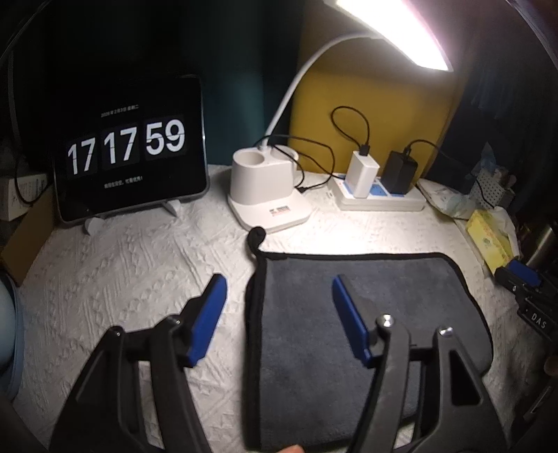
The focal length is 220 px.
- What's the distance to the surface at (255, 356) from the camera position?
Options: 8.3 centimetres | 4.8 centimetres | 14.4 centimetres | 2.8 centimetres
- 14.4 centimetres
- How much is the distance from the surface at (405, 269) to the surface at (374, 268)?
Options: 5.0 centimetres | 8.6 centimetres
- 5.0 centimetres
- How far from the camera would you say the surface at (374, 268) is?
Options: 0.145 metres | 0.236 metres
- 0.236 metres
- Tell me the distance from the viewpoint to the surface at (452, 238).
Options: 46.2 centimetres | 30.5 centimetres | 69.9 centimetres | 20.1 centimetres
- 30.5 centimetres
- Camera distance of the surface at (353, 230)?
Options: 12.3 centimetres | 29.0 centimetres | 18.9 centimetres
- 29.0 centimetres
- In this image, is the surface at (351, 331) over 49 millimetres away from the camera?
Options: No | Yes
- Yes
